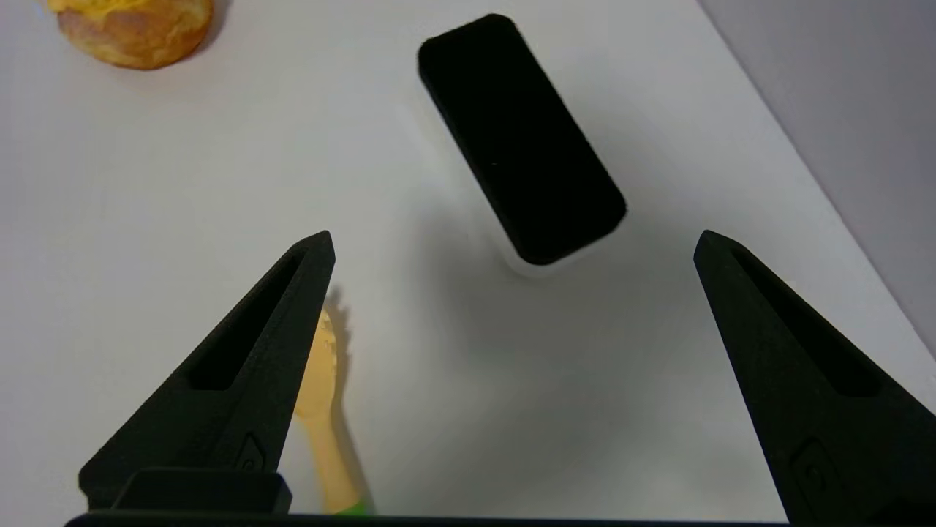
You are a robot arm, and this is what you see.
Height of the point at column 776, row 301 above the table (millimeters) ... 150
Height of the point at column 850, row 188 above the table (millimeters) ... 17
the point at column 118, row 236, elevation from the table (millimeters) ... 0
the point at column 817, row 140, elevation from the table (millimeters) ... 17
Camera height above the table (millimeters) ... 237
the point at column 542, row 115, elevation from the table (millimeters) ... 32
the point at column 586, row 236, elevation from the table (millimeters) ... 31
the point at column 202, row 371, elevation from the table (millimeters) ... 155
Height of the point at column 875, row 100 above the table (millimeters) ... 56
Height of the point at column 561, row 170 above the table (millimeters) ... 31
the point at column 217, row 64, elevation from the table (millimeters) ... 0
